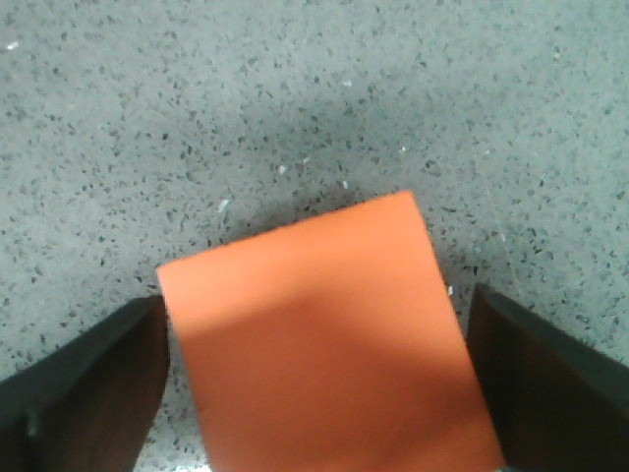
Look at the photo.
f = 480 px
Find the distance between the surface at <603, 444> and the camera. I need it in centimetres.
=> 6.9 cm.
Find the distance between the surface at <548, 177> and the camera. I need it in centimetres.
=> 18.0 cm.
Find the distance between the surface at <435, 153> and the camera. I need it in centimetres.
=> 17.8 cm.
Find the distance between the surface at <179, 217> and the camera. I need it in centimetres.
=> 16.5 cm.
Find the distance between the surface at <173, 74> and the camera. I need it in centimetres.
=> 17.7 cm.
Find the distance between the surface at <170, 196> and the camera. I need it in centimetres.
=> 16.7 cm.
